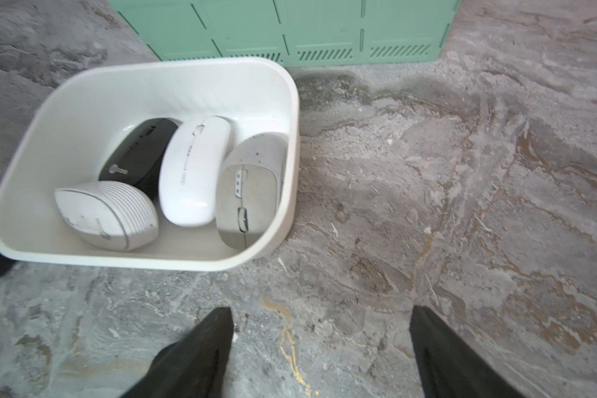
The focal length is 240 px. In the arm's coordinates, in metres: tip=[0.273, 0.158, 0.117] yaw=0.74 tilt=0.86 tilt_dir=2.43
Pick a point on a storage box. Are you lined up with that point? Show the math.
Storage box: pixel (87, 115)
Spot straight below the gripper: (348, 304)
Offset right in the picture ≈ -0.252 m
Offset up in the picture ≈ 0.158 m
Picture right, in the arm's axes = (cos(yaw), sin(yaw)) = (cos(0.74), sin(0.74)) = (0.738, 0.674)
Picture up, in the arm's axes = (-sin(yaw), cos(yaw)) = (-0.674, 0.738)
Move = offset right × picture right + offset up × picture up = -0.252 × (0.738, 0.674) + 0.158 × (-0.674, 0.738) = (-0.292, -0.053) m
Target = tip + move = (0.273, 0.158) + (-0.292, -0.053) = (-0.019, 0.105) m
Length of the move = √((-0.292)² + (-0.053)²) = 0.297 m
Lined up (within 0.02 m)? 0.297 ≥ 0.02, so no
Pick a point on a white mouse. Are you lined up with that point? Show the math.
White mouse: pixel (197, 146)
Spot straight below the gripper: (348, 304)
Offset right in the picture ≈ -0.140 m
Offset up in the picture ≈ 0.129 m
Picture right, in the arm's axes = (cos(yaw), sin(yaw)) = (cos(0.74), sin(0.74)) = (0.738, 0.674)
Picture up, in the arm's axes = (-sin(yaw), cos(yaw)) = (-0.674, 0.738)
Move = offset right × picture right + offset up × picture up = -0.140 × (0.738, 0.674) + 0.129 × (-0.674, 0.738) = (-0.190, 0.001) m
Target = tip + move = (0.273, 0.158) + (-0.190, 0.001) = (0.083, 0.159) m
Length of the move = √((-0.190)² + 0.001²) = 0.190 m
Lined up (within 0.02 m)? 0.190 ≥ 0.02, so no
